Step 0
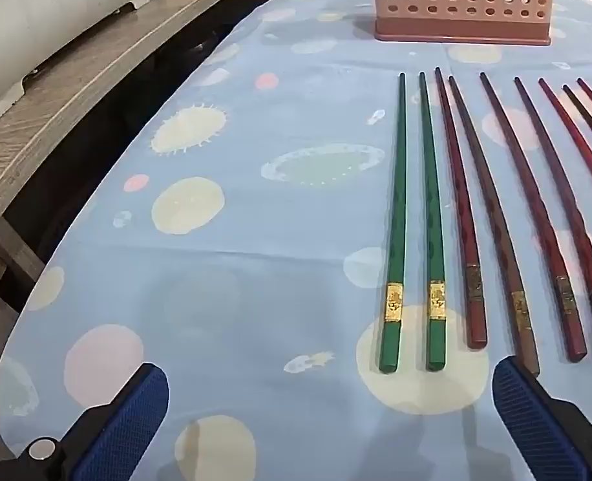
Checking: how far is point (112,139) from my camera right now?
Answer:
About 69.2cm.
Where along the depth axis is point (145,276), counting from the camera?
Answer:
Approximately 20.8cm.
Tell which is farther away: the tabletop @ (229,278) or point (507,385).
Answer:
My answer is the tabletop @ (229,278).
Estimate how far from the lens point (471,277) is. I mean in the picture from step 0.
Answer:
Its depth is about 16.5cm.
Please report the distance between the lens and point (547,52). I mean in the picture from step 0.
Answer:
It's 29.2cm away.
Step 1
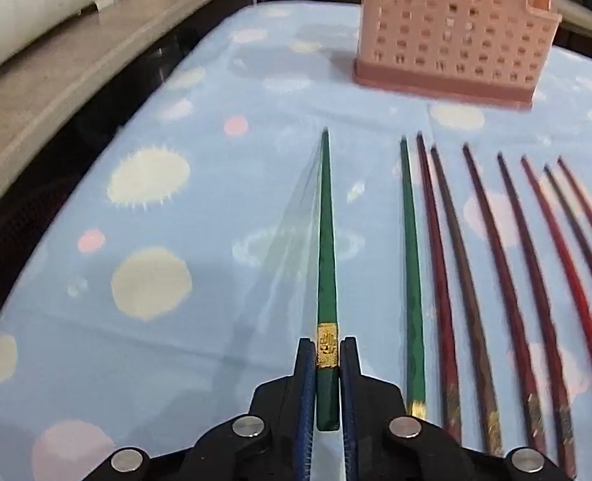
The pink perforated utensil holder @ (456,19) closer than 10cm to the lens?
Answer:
no
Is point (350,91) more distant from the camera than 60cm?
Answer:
no
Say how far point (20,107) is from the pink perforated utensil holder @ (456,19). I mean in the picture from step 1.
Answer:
Looks like 35.0cm.
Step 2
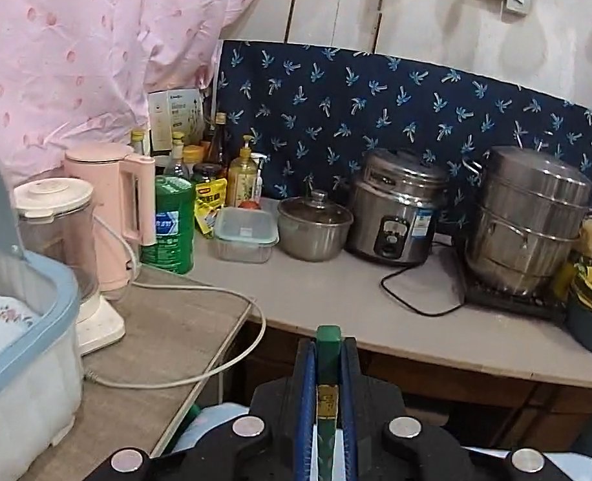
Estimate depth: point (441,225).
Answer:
120.1cm or so.
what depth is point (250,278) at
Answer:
Its depth is about 84.6cm.
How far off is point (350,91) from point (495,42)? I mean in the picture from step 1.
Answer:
They're about 14.1cm apart.
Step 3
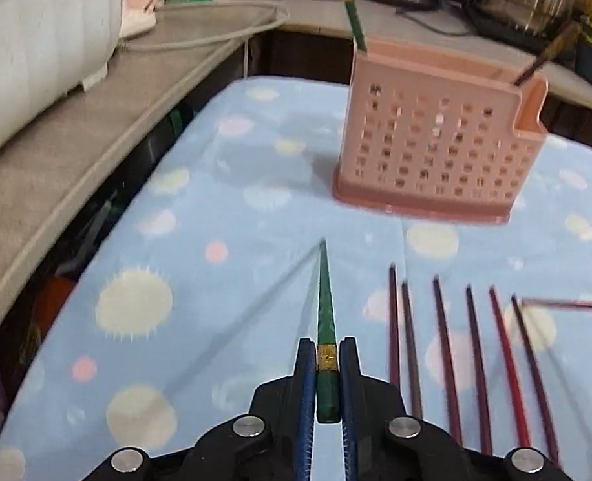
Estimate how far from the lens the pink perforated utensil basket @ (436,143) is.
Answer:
The depth is 31.0cm.
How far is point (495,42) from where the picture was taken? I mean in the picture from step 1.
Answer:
Around 28.7cm.
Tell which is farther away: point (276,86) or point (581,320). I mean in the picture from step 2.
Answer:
The farther one is point (276,86).
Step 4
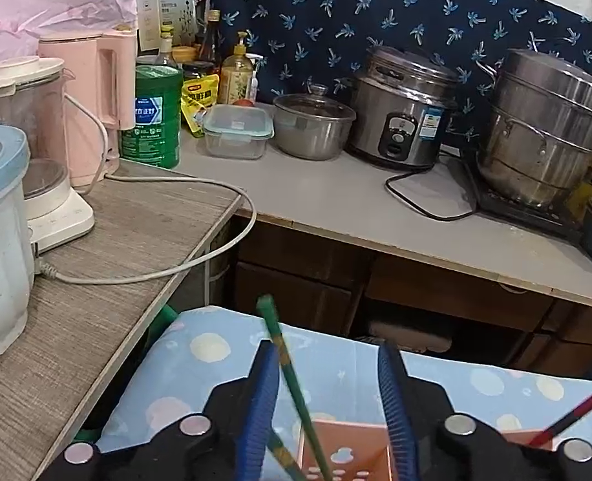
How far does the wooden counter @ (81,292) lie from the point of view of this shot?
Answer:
39.5cm from the camera.
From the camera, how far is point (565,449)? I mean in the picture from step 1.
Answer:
It's about 13.9cm away.
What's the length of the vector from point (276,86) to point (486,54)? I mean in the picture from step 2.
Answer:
That's roughly 67.9cm.
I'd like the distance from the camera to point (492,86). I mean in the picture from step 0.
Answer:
Around 26.5cm.
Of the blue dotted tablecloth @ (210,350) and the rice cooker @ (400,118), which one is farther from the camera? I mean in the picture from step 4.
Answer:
The rice cooker, it's more distant.
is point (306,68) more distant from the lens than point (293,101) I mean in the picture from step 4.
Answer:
yes
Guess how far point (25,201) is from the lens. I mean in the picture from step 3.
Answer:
Depth: 26.0cm.
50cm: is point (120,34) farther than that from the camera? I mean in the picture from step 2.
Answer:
yes
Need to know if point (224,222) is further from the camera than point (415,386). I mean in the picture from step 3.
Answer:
yes
